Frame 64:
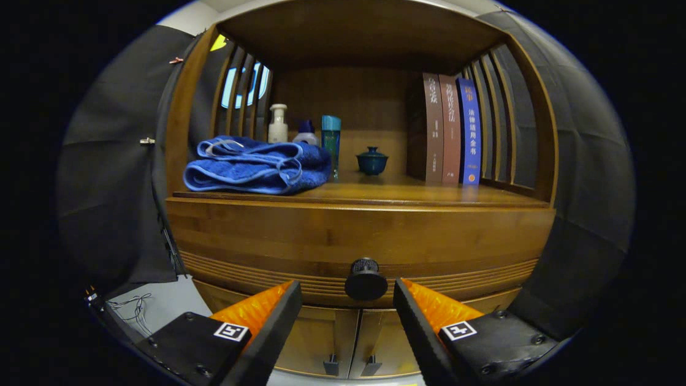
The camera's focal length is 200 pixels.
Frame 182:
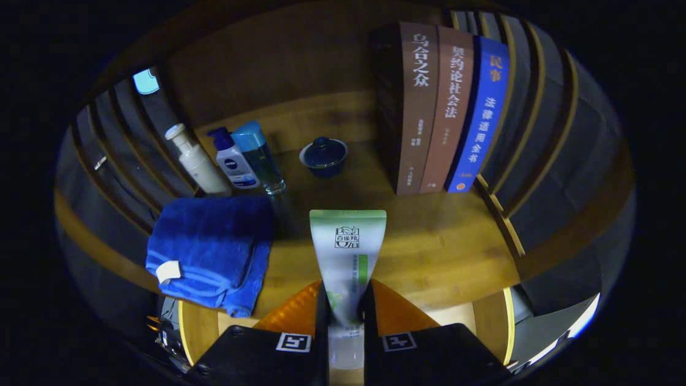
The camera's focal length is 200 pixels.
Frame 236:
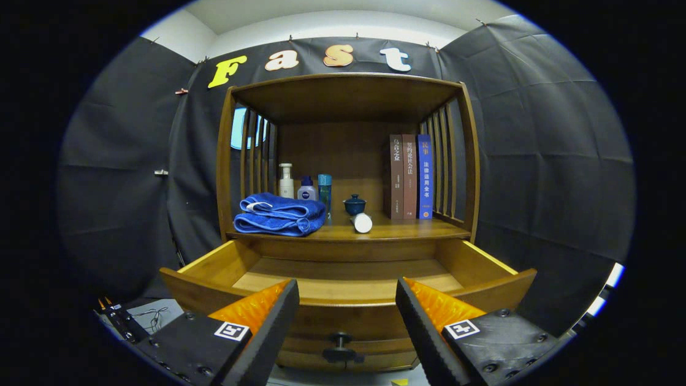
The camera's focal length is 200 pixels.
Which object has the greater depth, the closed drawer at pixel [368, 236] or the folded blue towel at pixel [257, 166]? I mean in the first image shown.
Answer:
folded blue towel
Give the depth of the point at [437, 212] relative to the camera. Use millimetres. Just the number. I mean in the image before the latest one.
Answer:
266
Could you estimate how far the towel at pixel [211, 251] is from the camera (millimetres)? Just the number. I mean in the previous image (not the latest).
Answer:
187
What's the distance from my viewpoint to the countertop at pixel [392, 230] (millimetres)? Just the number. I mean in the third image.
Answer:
422
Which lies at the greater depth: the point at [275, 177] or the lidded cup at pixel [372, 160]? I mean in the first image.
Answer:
lidded cup at pixel [372, 160]
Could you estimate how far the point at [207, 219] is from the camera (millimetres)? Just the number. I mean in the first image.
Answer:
196
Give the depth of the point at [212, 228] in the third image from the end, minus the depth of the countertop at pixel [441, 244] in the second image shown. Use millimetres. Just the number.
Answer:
-30
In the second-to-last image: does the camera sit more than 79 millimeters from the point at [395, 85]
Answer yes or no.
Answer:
Yes.
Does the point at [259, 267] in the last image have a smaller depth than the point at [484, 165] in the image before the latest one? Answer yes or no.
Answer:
No.
